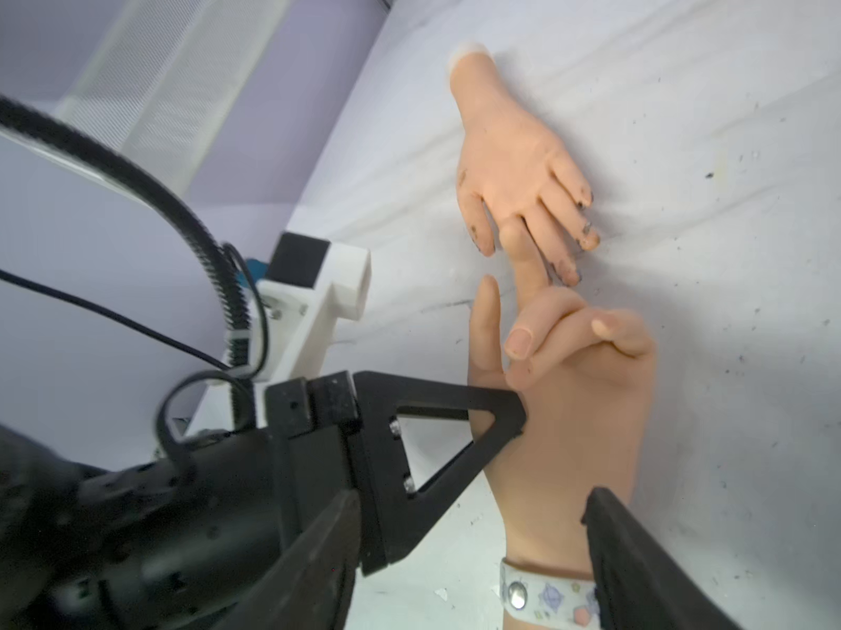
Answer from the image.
Prompt: From the fingertips, how far forward (along the gripper axis) is the white patterned watch?
Response: 17 millimetres.

Prompt: What is the two-direction offset between the gripper axis and the white patterned watch?
Response: Shift it 34 millimetres right and 78 millimetres down.

